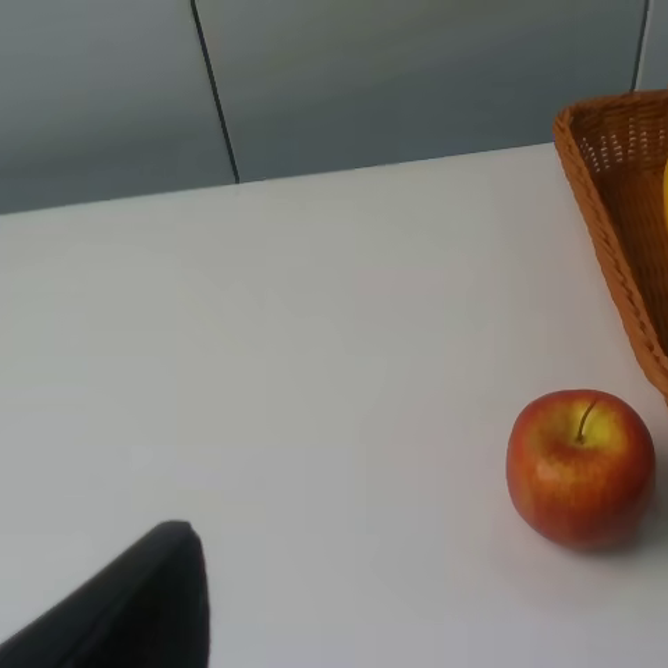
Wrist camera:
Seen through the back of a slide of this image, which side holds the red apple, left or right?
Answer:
left
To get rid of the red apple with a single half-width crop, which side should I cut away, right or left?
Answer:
right
